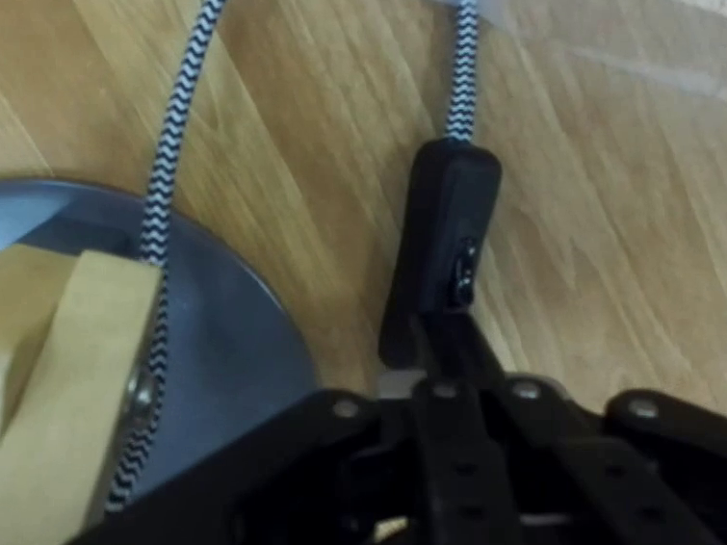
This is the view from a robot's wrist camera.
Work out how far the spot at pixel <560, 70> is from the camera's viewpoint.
17.8 cm.
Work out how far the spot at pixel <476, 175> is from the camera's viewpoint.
16.5 cm.
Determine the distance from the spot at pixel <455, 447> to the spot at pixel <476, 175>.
7.9 cm.
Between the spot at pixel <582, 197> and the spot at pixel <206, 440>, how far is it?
11.7 cm.
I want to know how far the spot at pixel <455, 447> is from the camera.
10.3 cm.
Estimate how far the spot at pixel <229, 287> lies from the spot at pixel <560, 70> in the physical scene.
9.8 cm.
